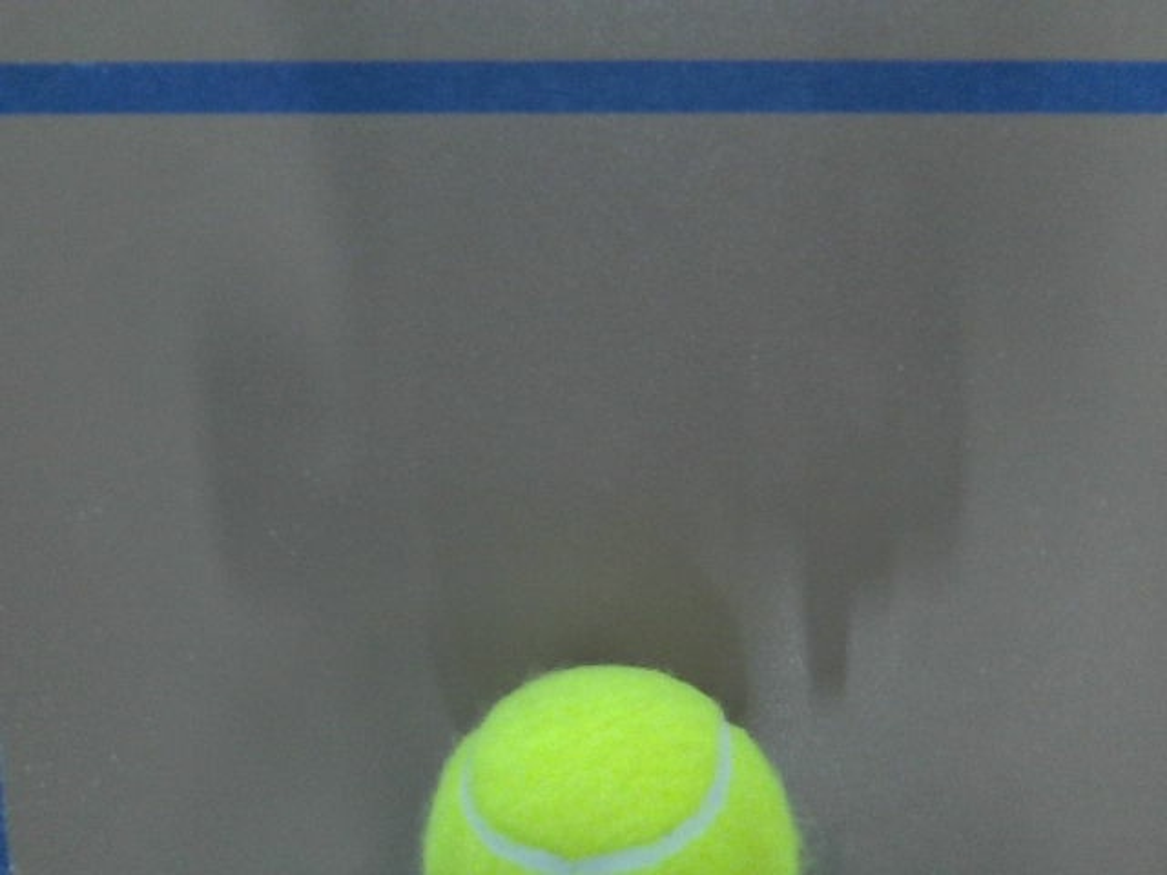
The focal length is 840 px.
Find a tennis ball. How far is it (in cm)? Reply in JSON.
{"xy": [606, 770], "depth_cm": 14.5}
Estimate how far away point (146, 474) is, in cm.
19.0
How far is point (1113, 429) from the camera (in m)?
0.183
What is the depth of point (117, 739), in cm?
20.2
